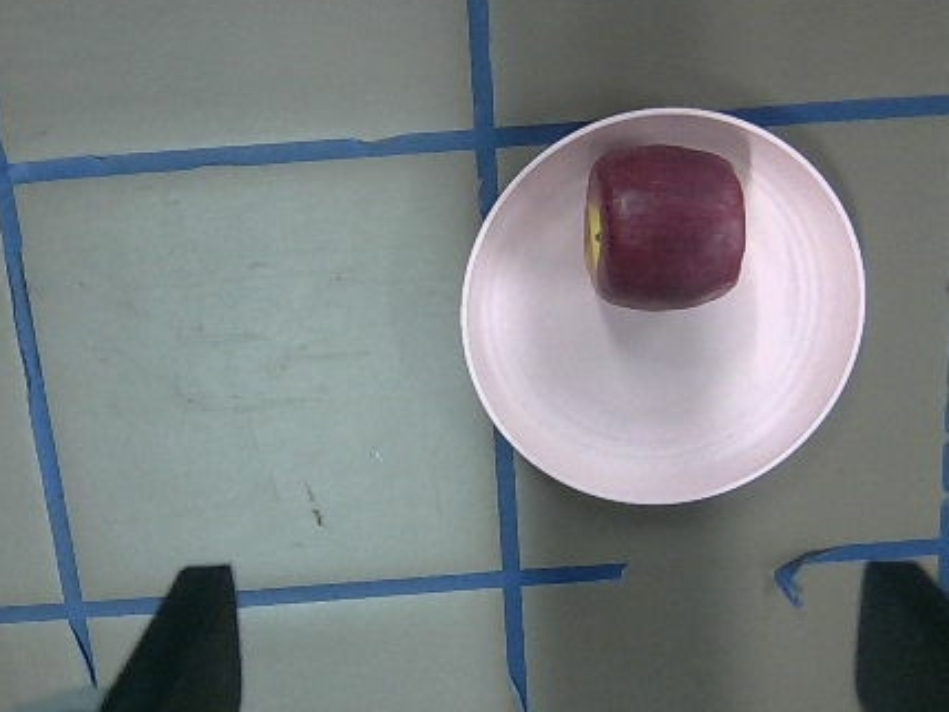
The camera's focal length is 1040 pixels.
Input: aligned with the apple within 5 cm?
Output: no
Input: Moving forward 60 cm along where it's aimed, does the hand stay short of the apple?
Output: no
